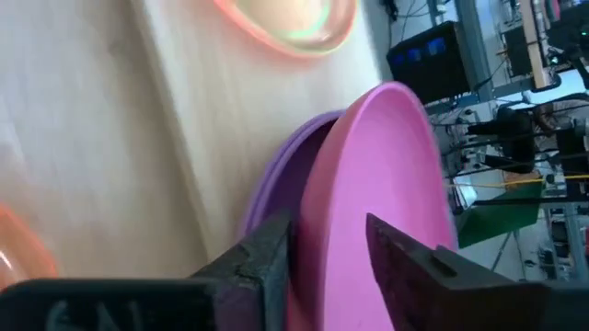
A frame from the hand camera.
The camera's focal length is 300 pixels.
Is the translucent orange plate at column 304, row 27 less than 20 centimeters from the gripper's fingertips?
A. Yes
B. No
=> A
